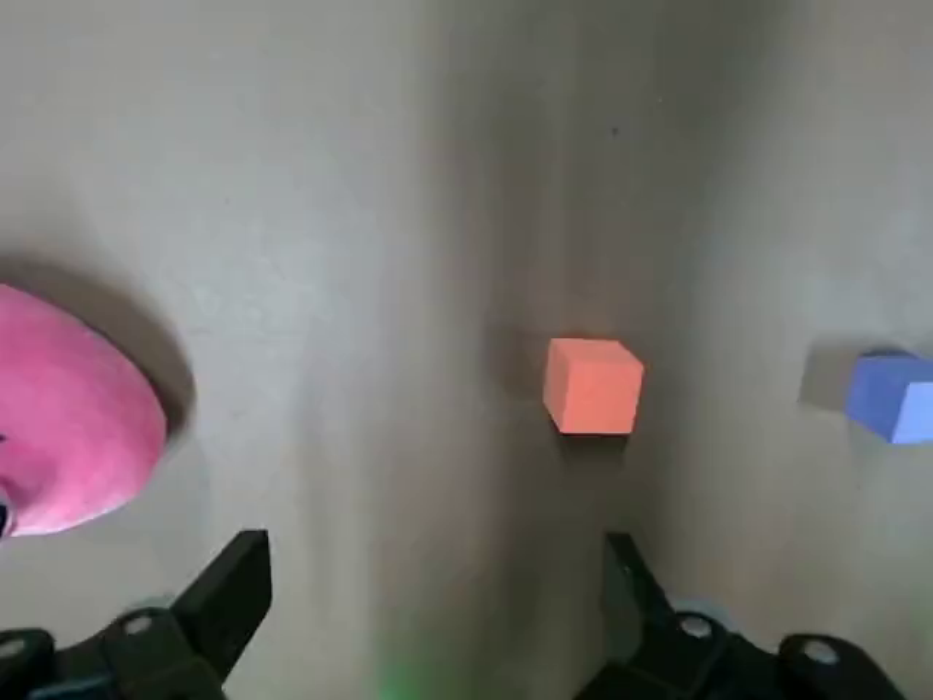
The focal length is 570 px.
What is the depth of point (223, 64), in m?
0.390
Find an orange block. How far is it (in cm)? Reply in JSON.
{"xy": [594, 384], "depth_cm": 43.9}
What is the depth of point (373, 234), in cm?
44.2
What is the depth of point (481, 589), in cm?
58.1
